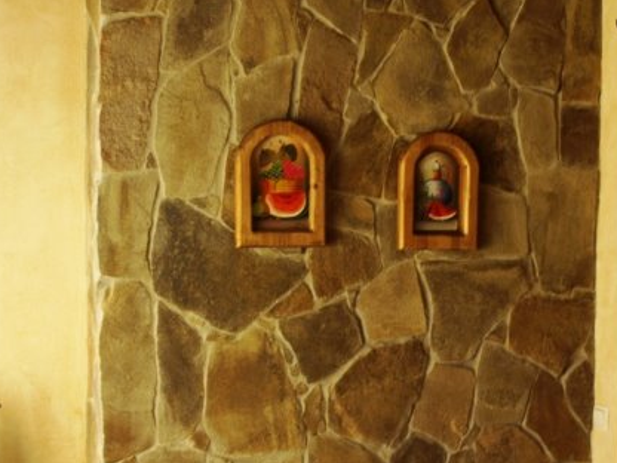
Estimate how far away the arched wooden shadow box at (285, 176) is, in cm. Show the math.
Edge pixels: (279, 119), (279, 248)
Actual size: about 40.2 cm
Size in the image = 248 - 119 = 129 px
Focal length: about 1050 px
Distance = focal length * actual size / size in the image = 1050 * 40.2 / 129 = 327.2 cm
